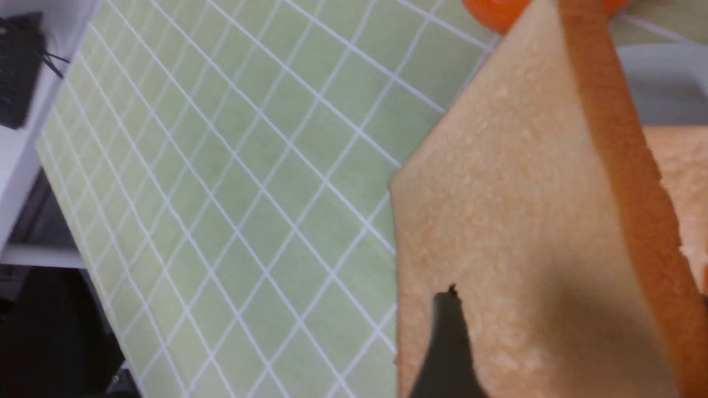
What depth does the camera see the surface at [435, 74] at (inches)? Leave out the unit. 11.8
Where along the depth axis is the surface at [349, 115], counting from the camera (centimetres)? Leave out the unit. 34.0
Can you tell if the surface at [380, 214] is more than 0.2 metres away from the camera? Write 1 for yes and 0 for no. 1
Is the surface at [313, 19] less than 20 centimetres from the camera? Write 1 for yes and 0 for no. 0
